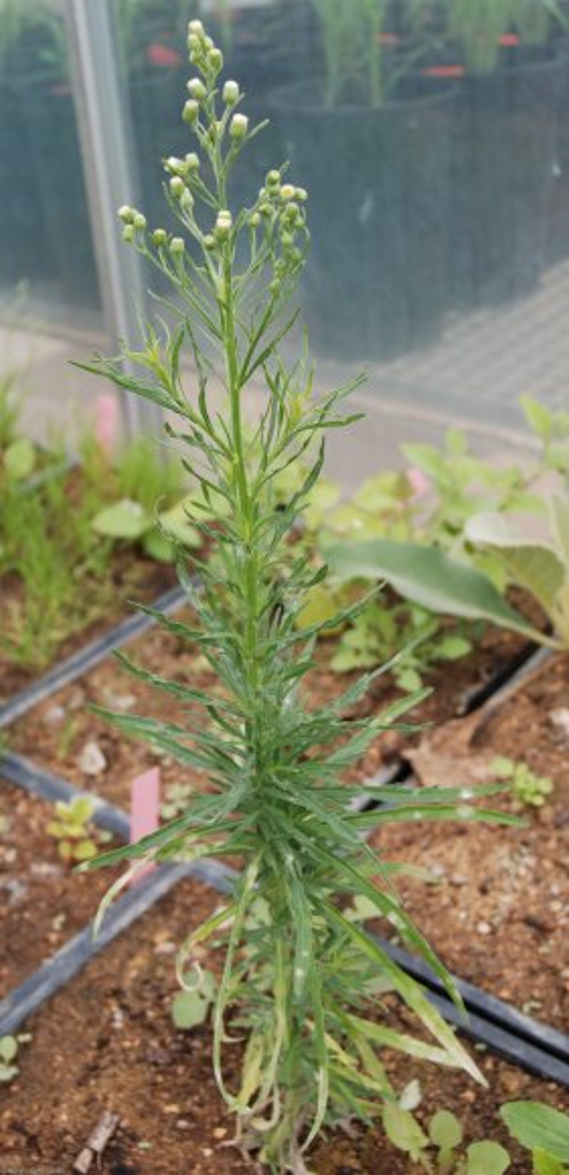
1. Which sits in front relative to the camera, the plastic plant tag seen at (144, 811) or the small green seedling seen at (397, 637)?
The plastic plant tag is in front.
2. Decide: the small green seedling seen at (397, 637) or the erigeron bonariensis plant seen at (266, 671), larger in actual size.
bigger is the erigeron bonariensis plant
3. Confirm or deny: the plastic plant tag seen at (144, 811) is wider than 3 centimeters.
no
